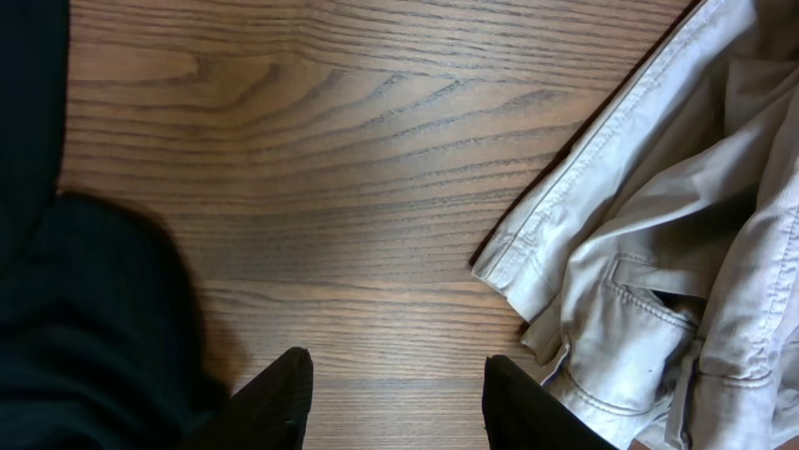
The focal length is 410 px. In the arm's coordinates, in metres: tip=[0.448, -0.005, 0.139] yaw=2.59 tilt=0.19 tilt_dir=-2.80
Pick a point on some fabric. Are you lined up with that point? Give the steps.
Fabric: pixel (639, 256)
Spot straight below the gripper: (369, 207)
Offset right in the image ≈ 0.145 m
Offset up in the image ≈ -0.020 m
Image right, in the arm's axes = (cos(yaw), sin(yaw)) = (cos(2.59), sin(2.59)) = (-0.852, 0.524)
Image up, in the arm's axes = (-sin(yaw), cos(yaw)) = (-0.524, -0.852)
Move = offset right × image right + offset up × image up = 0.145 × (-0.852, 0.524) + (-0.020) × (-0.524, -0.852) = (-0.113, 0.093) m
Goal = tip + move = (0.448, -0.005) + (-0.113, 0.093) = (0.335, 0.088) m
Distance to move = √((-0.113)² + 0.093²) = 0.146 m
Lined up (within 0.02 m)? 0.146 ≥ 0.02, so no
